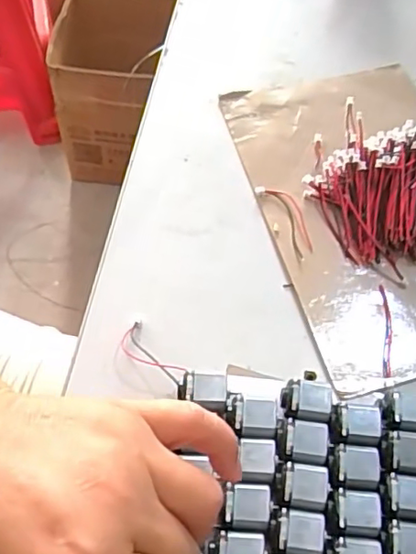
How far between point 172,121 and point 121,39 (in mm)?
963

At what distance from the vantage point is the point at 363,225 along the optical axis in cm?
32.4

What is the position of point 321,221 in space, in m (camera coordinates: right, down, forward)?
(0.066, -0.032, 0.339)

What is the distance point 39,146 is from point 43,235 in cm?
21.3

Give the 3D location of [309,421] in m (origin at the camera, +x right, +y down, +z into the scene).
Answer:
(0.047, 0.067, 0.271)

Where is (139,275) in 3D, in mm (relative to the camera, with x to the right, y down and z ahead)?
(-36, -1, 321)

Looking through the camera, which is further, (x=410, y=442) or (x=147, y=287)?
(x=147, y=287)

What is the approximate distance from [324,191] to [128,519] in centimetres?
22.2

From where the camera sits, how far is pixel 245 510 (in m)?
0.250

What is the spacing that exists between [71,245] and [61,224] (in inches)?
2.18

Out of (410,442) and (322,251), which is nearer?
(410,442)

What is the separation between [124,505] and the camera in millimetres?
189

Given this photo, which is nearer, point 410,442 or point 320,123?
point 410,442

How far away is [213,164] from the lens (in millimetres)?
360

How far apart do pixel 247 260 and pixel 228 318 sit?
38 millimetres

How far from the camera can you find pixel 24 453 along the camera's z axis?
19.7cm

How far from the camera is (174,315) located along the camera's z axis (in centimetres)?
30.9

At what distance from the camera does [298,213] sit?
13.50 inches

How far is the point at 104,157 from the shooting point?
1211 mm

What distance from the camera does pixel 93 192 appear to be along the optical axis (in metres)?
1.287

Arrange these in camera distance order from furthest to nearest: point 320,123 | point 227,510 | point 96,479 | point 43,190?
point 43,190
point 320,123
point 227,510
point 96,479

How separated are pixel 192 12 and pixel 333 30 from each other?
100mm

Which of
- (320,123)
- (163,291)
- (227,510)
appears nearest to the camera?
(227,510)
